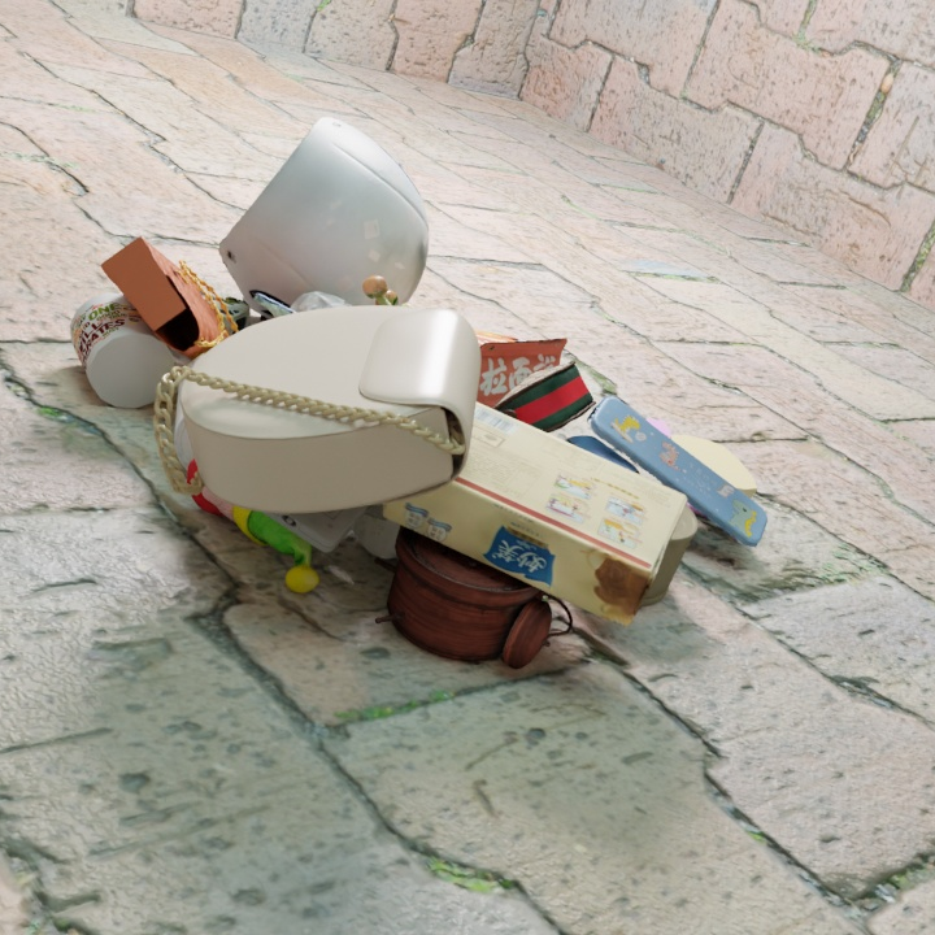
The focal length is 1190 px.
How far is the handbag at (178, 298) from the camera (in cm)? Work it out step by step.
Opposite edges: (125, 246), (214, 345)
Actual span ≈ 12.6 cm
Apparent span = √((214 - 125)² + (345 - 246)²) = 133 px
Depth = focal length × actual span / apparent span = 1190 × 12.6 / 133 = 112.7 cm
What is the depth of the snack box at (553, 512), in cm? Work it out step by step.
Opposite edges: (383, 506), (633, 617)
Actual span ≈ 21.5 cm
Apparent span = √((633 - 383)² + (617 - 506)²) = 274 px
Depth = focal length × actual span / apparent span = 1190 × 21.5 / 274 = 93.4 cm
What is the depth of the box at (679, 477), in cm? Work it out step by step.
Opposite edges: (595, 407), (763, 534)
Actual span ≈ 21.4 cm
Apparent span = √((763 - 595)² + (534 - 407)²) = 211 px
Depth = focal length × actual span / apparent span = 1190 × 21.4 / 211 = 120.7 cm
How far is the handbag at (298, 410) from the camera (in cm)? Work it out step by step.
Opposite edges: (155, 426), (475, 396)
Actual span ≈ 23.4 cm
Apparent span = √((475 - 155)² + (426 - 396)²) = 321 px
Depth = focal length × actual span / apparent span = 1190 × 23.4 / 321 = 86.7 cm
